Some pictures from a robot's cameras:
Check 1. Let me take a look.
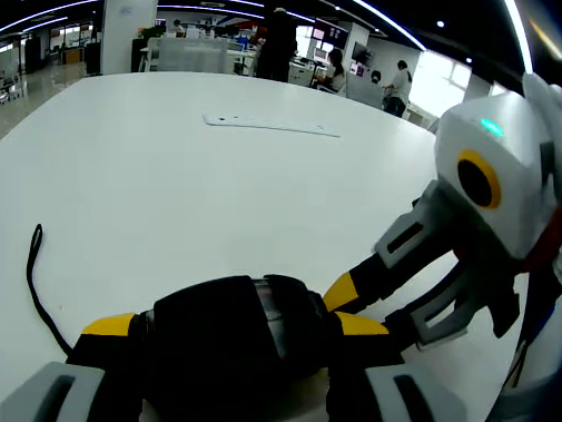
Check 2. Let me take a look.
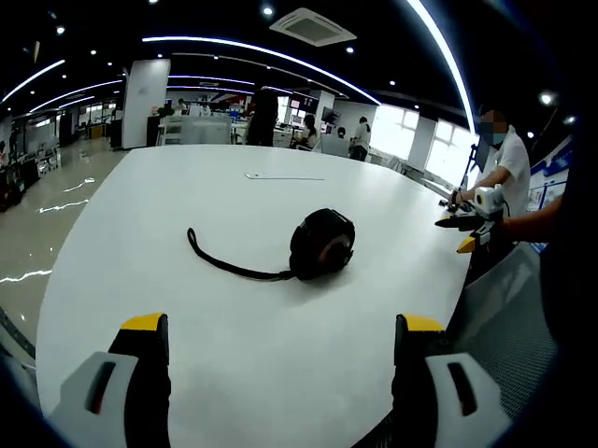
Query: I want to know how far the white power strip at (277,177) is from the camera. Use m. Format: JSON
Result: {"result_m": 0.614}
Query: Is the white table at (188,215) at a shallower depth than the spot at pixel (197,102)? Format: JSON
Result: {"result": true}
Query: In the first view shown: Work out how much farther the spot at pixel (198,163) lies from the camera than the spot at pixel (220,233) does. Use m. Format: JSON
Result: {"result_m": 0.074}
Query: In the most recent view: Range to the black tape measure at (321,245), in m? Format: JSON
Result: {"result_m": 0.224}
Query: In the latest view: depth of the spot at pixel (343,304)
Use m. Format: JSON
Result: {"result_m": 0.226}
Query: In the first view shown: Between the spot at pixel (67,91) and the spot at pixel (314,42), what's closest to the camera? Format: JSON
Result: {"result": "spot at pixel (67,91)"}
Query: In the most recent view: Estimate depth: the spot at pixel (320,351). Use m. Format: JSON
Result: {"result_m": 0.165}
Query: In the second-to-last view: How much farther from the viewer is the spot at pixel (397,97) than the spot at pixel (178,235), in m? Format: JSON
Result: {"result_m": 3.453}
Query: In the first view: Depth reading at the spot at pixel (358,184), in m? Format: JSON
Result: {"result_m": 0.353}
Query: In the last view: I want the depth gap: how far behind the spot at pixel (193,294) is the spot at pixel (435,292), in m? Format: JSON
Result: {"result_m": 0.080}
